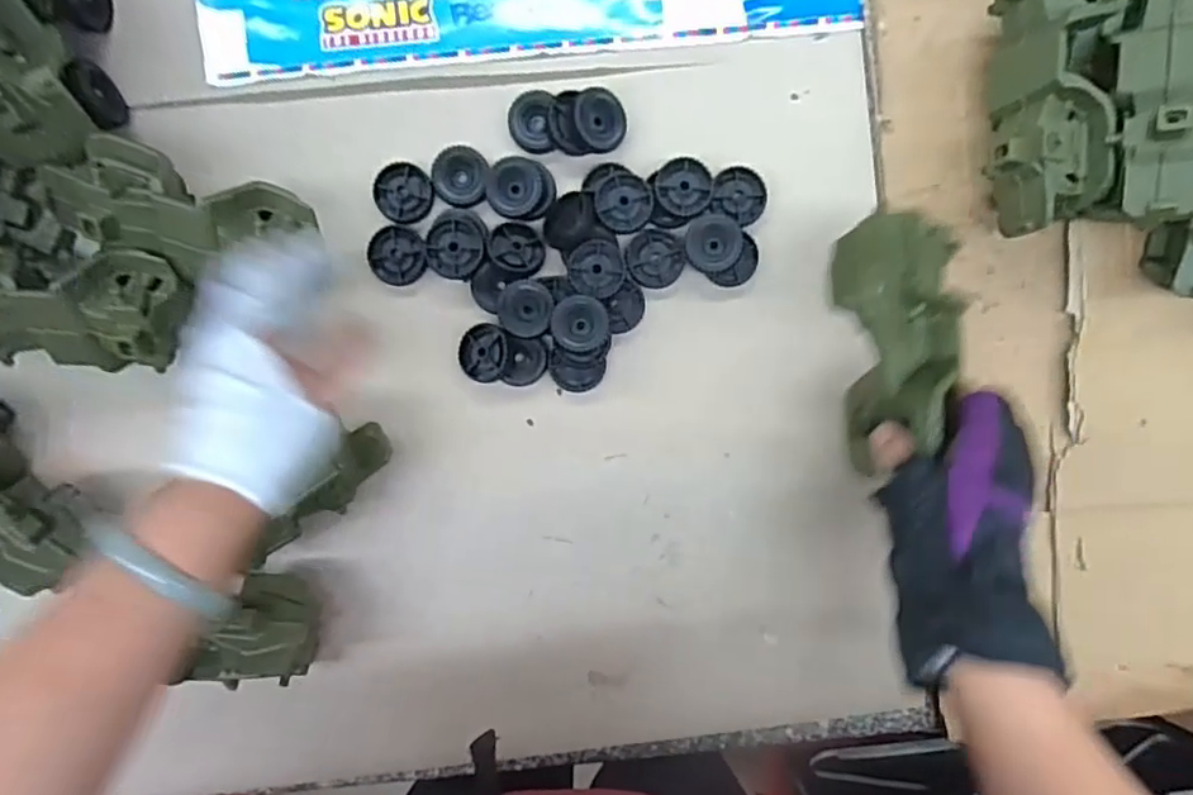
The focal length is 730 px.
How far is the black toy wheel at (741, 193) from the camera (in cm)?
56.1
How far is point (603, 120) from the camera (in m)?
0.54
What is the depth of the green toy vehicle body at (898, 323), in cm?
47.8
